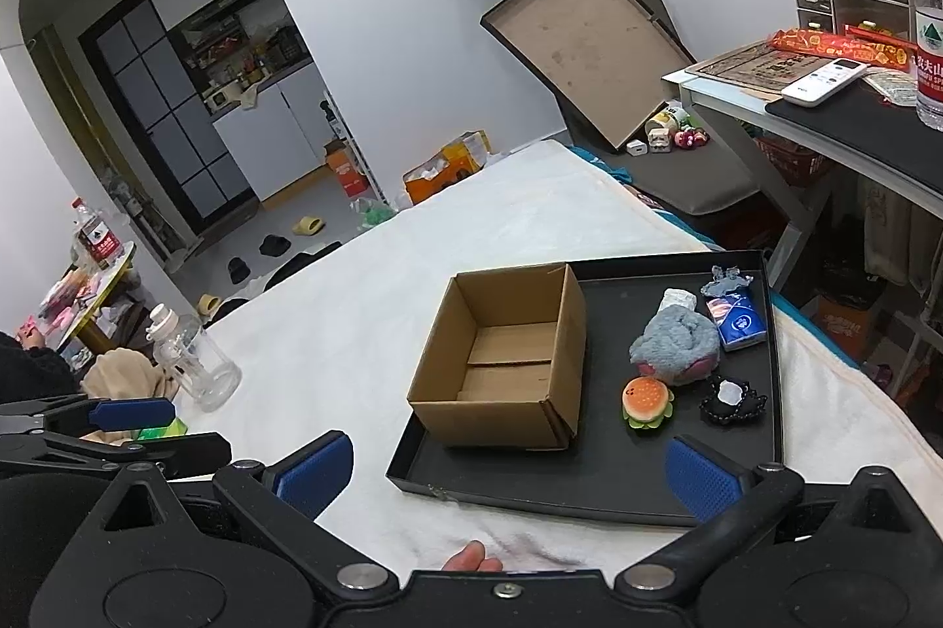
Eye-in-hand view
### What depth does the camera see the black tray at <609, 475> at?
About 47.1 cm.

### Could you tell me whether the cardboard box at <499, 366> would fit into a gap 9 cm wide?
No.

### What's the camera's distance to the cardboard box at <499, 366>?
About 61.3 cm.

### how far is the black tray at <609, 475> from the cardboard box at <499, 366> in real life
About 20.7 cm.

